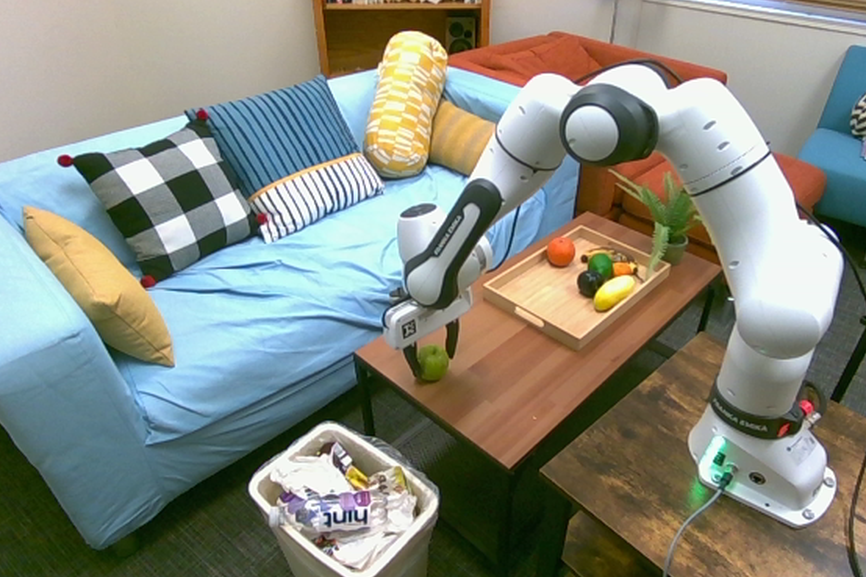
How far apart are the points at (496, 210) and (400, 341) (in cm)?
36.8
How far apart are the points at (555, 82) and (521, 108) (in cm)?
5.8
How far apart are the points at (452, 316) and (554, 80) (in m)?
0.539
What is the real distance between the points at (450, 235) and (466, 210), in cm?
4.9
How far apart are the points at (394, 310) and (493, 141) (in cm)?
38.6
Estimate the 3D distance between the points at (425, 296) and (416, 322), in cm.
17.6
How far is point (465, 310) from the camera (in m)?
1.259
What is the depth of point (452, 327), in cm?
126.1
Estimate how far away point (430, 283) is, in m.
0.999
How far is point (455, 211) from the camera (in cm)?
94.3
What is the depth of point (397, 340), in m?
1.157
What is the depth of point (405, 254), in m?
1.114
